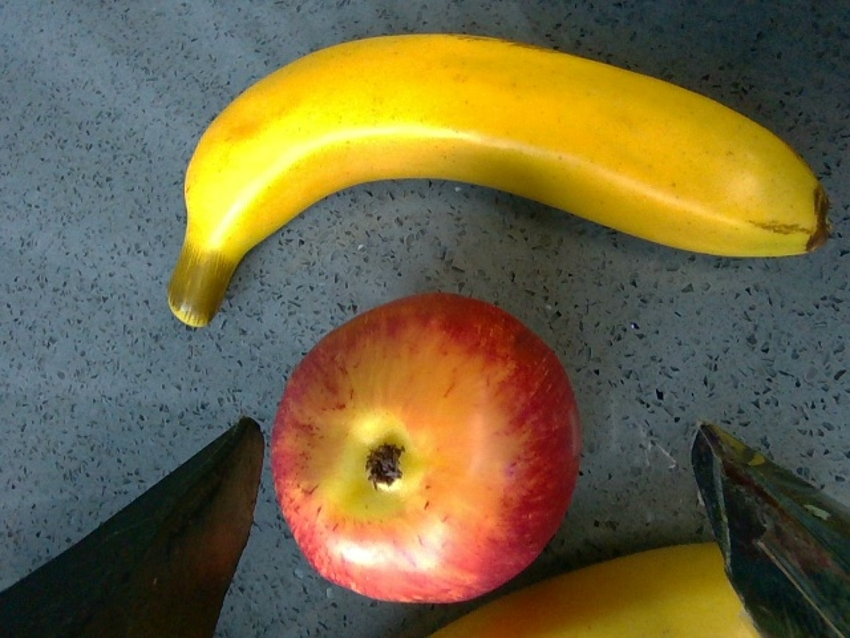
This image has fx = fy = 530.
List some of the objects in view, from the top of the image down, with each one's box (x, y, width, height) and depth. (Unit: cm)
- yellow banana: [169, 35, 660, 291], 12.7 cm
- red apple: [271, 292, 309, 310], 9.7 cm

